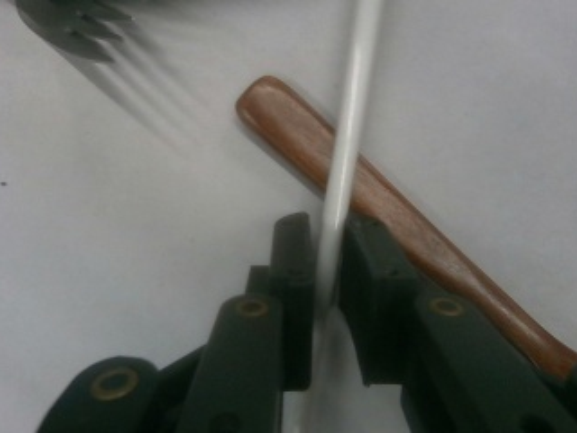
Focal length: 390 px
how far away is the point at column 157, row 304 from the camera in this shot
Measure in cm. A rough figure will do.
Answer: The range from the camera to the point at column 157, row 304 is 12 centimeters.
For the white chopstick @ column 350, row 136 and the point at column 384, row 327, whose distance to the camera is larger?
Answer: Between the white chopstick @ column 350, row 136 and the point at column 384, row 327, the one lying at greater depth is the white chopstick @ column 350, row 136.
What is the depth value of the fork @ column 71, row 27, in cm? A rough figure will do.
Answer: From the lens, the fork @ column 71, row 27 is about 12 centimeters away.
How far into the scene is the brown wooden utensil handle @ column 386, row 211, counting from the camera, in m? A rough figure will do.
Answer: From the lens, the brown wooden utensil handle @ column 386, row 211 is about 0.10 meters away.
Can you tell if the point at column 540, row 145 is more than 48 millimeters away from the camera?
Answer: Yes
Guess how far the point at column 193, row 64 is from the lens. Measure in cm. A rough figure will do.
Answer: The point at column 193, row 64 has a depth from the camera of 12 centimeters.
